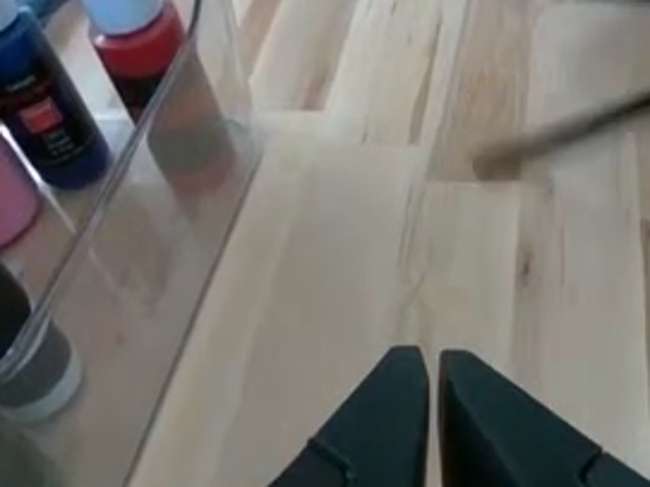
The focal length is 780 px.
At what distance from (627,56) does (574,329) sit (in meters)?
0.147

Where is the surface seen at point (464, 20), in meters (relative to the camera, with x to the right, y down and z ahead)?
(0.068, -0.109, 0.380)

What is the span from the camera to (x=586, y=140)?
1.020 feet

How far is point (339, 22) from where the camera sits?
1.313 ft

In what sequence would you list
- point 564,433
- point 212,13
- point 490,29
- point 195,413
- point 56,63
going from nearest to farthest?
point 564,433
point 195,413
point 212,13
point 56,63
point 490,29

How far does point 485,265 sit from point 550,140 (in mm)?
69

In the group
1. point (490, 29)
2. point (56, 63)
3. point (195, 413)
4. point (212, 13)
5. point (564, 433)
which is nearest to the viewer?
point (564, 433)

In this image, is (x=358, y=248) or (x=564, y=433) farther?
(x=358, y=248)

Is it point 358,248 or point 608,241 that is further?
point 358,248

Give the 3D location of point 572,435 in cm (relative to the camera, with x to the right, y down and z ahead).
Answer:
(2.5, 1.9, 7.6)

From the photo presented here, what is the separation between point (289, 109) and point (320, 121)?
20 millimetres

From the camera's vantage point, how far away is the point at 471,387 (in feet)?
0.293

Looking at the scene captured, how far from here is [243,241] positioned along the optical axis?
1.031 ft

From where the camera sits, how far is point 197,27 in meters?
0.274

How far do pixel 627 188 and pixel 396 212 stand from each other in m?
0.088

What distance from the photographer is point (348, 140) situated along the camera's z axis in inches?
13.37

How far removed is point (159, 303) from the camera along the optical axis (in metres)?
0.302

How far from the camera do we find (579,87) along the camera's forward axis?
1.089ft

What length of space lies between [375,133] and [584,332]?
0.132 metres

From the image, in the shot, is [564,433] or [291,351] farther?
[291,351]

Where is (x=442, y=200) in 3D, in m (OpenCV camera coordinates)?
(0.047, -0.017, 0.306)

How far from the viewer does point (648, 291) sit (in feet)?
0.849

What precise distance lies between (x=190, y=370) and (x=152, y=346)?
2.0 centimetres
